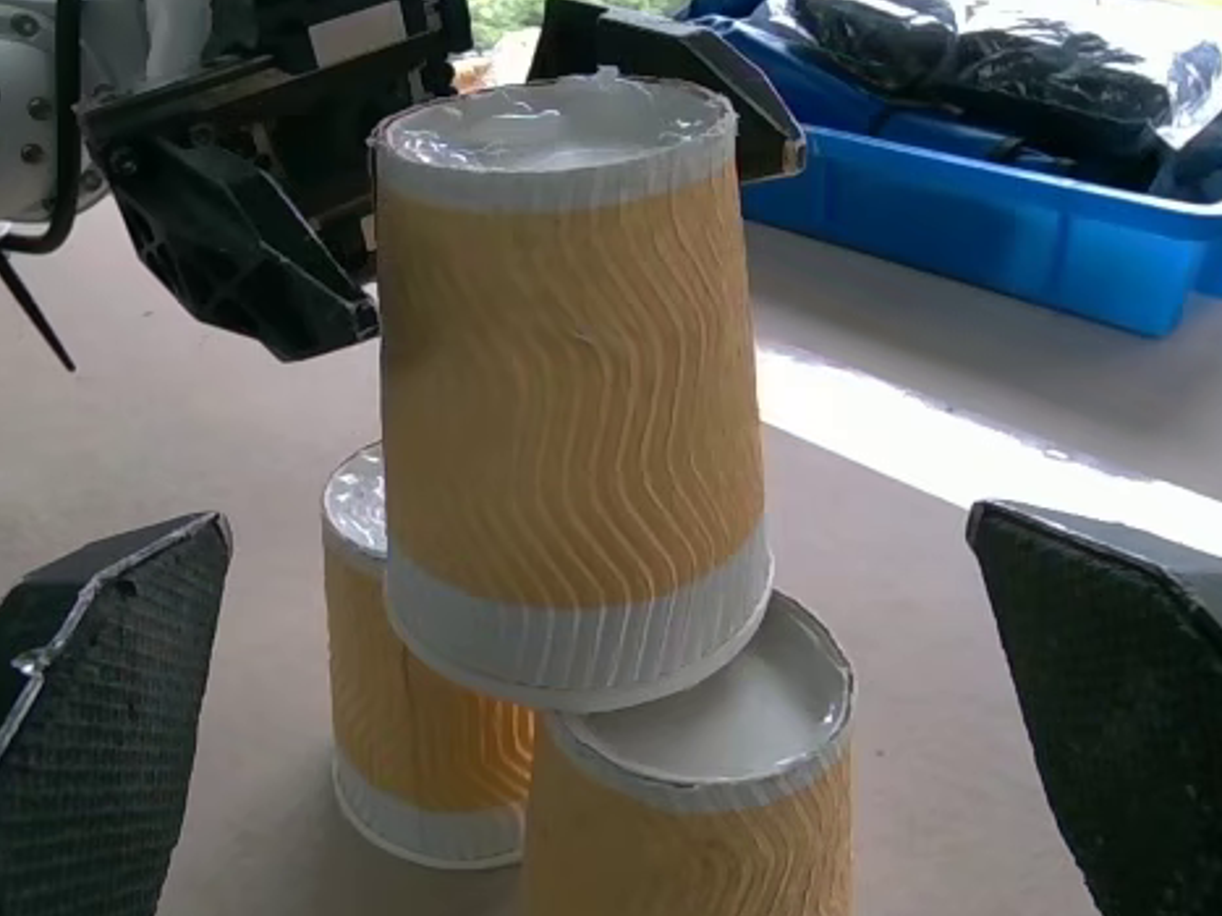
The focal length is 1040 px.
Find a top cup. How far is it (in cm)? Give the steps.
Pixel: (579, 566)
Edge pixels: (382, 400), (753, 389)
Apparent span = sqrt((753 - 382)**2 + (400 - 389)**2) = 371 px
Physical span ~ 5.7 cm
Distance from the camera = focal length * physical span / apparent span = 1040 * 5.7 / 371 = 16.0 cm
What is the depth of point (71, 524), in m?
0.369
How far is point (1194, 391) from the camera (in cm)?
39.6
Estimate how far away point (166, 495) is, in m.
0.381
